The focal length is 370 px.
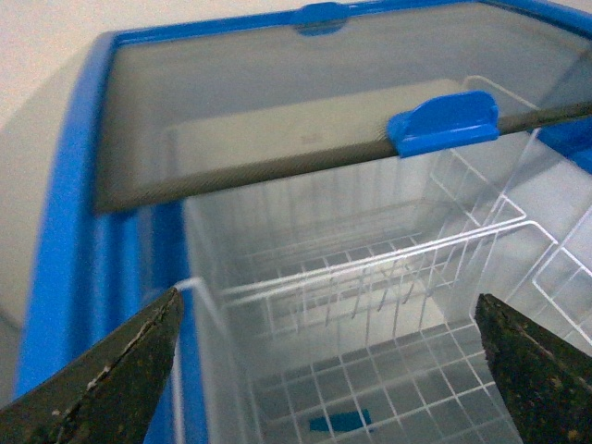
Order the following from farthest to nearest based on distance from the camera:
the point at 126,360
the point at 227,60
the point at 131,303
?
the point at 227,60
the point at 131,303
the point at 126,360

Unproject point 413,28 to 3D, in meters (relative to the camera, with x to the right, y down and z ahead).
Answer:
(0.149, -0.251, 0.461)

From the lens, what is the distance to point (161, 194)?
0.762ft

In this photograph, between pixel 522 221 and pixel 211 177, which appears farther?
pixel 522 221

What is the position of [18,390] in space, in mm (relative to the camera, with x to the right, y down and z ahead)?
(-111, 65, 146)

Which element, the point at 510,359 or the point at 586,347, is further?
the point at 586,347

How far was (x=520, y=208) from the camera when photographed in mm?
488

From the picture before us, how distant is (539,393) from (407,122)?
209 millimetres

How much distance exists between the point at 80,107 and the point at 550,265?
54.2cm

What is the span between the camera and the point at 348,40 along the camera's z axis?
0.440 metres

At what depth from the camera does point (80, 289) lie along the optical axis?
18.5 centimetres

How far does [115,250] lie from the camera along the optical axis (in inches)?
8.54

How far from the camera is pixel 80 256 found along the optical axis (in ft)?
0.644

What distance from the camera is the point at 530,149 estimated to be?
0.455 meters

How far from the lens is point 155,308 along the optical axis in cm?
8.7

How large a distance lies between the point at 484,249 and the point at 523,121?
28.7cm

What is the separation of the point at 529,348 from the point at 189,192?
0.668ft

